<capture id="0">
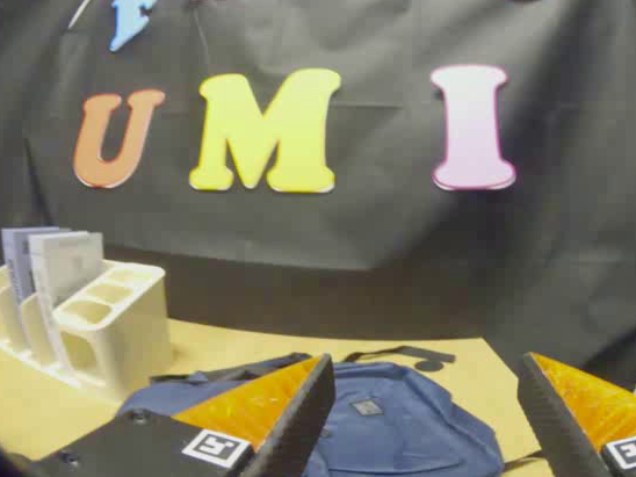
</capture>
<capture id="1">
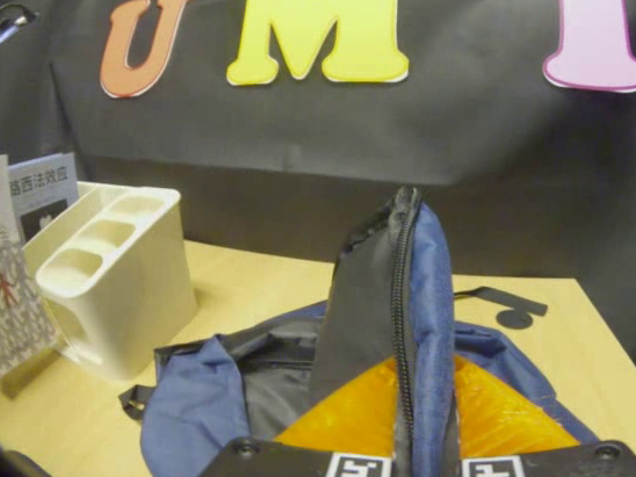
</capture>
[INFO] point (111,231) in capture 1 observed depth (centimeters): 45.9
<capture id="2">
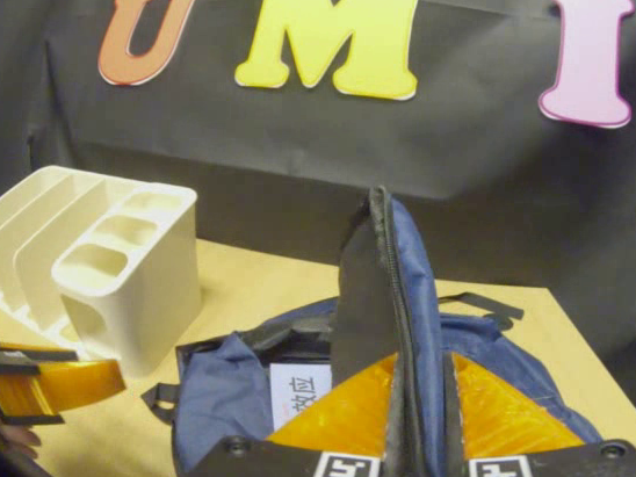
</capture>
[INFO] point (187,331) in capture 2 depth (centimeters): 52.2
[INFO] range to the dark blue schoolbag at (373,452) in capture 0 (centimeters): 35.8
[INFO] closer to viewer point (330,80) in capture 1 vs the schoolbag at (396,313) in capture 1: schoolbag at (396,313) in capture 1
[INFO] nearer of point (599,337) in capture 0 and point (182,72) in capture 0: point (599,337) in capture 0
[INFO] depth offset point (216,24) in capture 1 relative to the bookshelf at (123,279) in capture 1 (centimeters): 24.7
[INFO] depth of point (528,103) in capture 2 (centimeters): 51.9
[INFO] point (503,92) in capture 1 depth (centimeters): 47.6
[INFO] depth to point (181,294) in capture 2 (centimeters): 50.0
